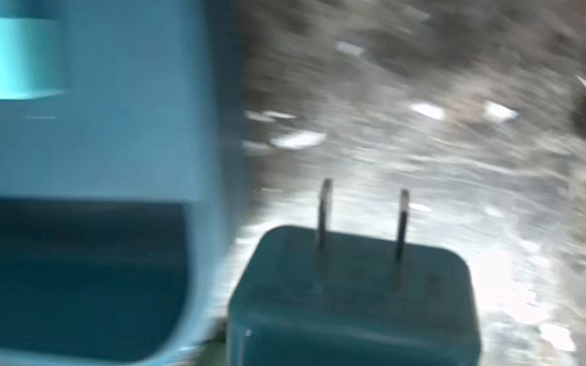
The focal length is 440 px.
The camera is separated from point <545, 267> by 18 centimeters.
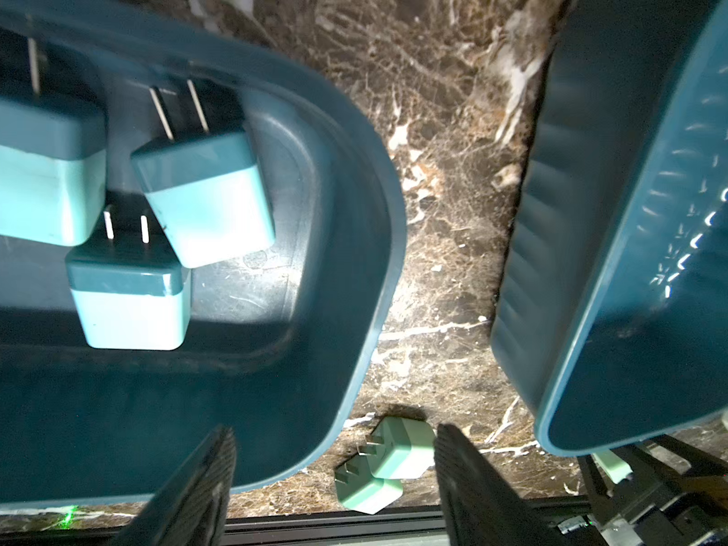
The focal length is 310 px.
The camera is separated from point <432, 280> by 19 centimeters.
